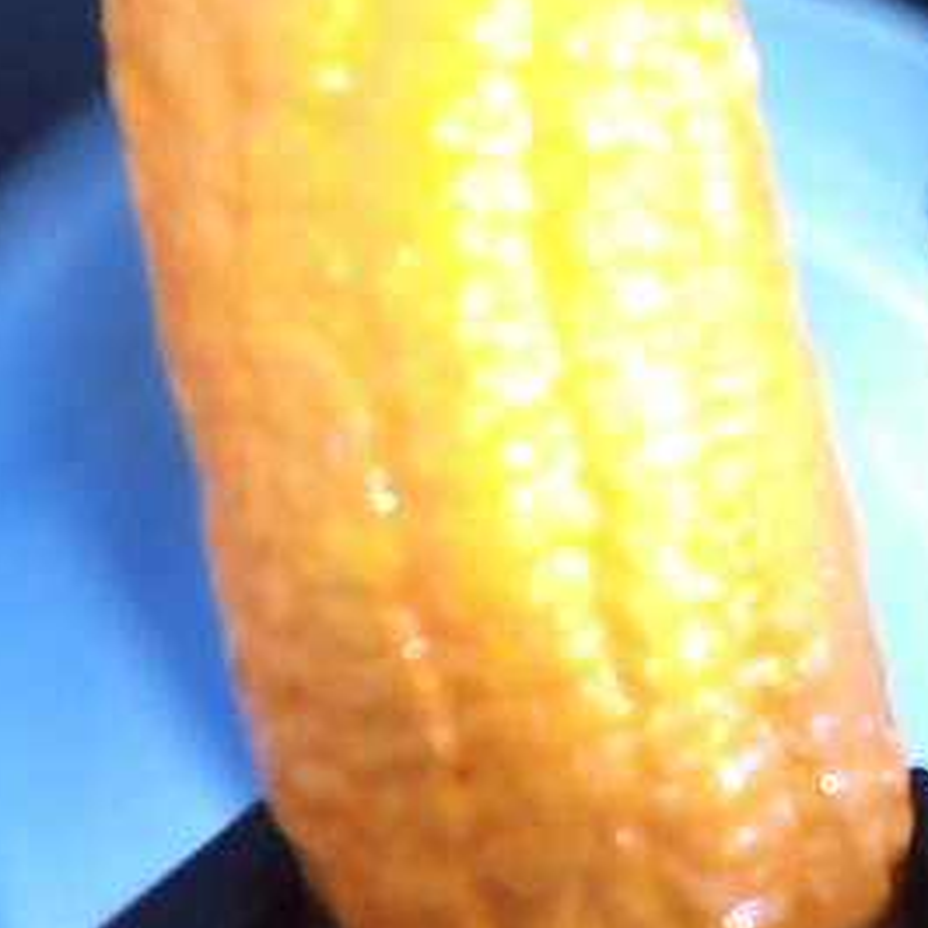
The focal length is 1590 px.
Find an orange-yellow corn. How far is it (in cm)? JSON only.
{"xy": [435, 85], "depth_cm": 8.6}
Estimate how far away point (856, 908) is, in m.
0.098
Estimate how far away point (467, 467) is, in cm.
8.9
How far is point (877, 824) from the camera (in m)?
0.100
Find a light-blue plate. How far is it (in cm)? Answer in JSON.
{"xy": [15, 751], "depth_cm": 24.2}
